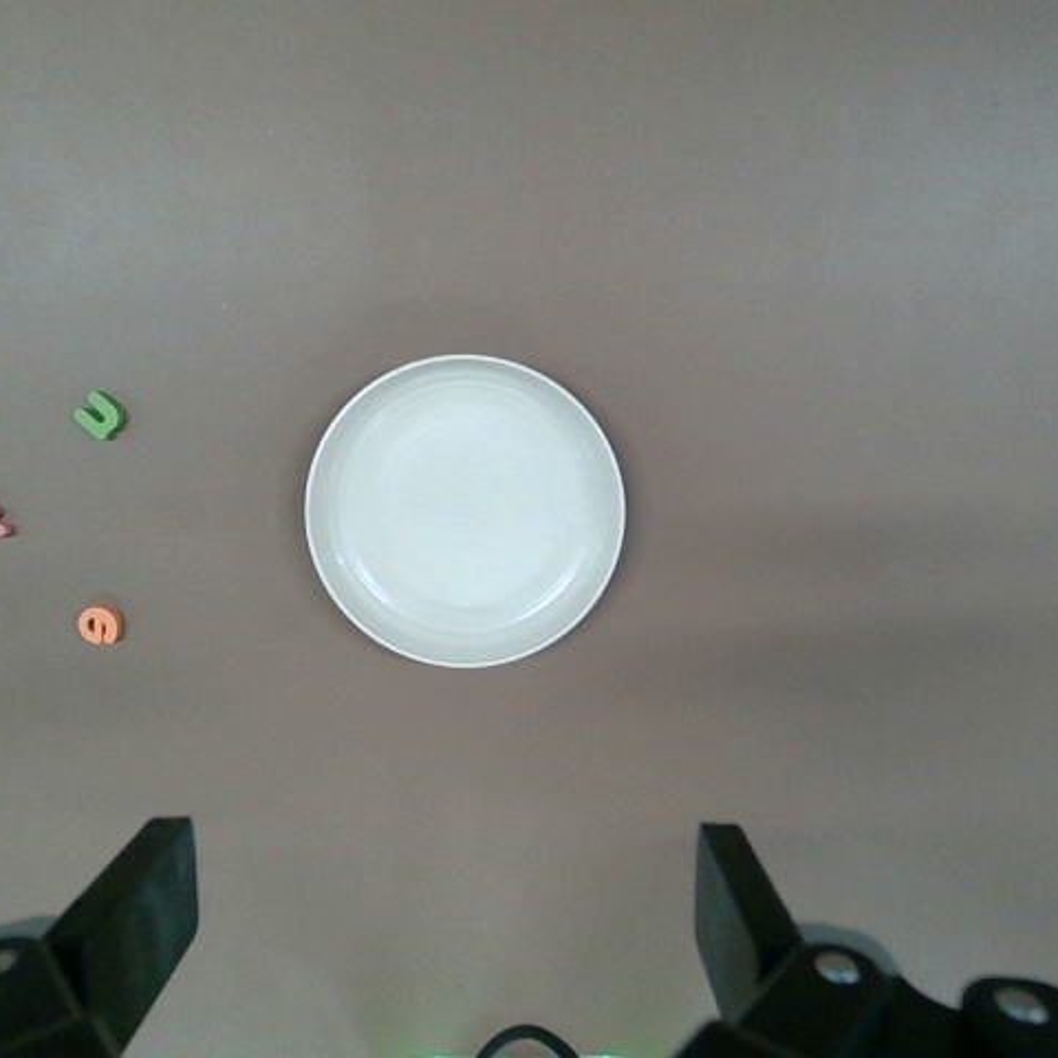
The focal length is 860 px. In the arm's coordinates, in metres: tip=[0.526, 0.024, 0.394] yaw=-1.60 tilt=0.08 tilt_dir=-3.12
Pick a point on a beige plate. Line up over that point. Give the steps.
Beige plate: at (466, 510)
Spot straight below the gripper: (484, 505)
Error right in the picture ≈ -0.011 m
Error up in the picture ≈ -0.003 m
Picture right, in the arm's axes = (cos(yaw), sin(yaw)) = (cos(-1.60), sin(-1.60)) = (-0.029, -1.000)
Picture up, in the arm's axes = (-sin(yaw), cos(yaw)) = (1.000, -0.029)
Move = error right · picture right + error up · picture up = -0.011 · (-0.029, -1.000) + (-0.003) · (1.000, -0.029) = (-0.003, 0.011) m
New position = tip + move = (0.526, 0.024) + (-0.003, 0.011) = (0.523, 0.035) m
Length of the move = √((-0.003)² + 0.011²) = 0.011 m
Already lined up (within 0.02 m)? 0.011 < 0.02, so yes
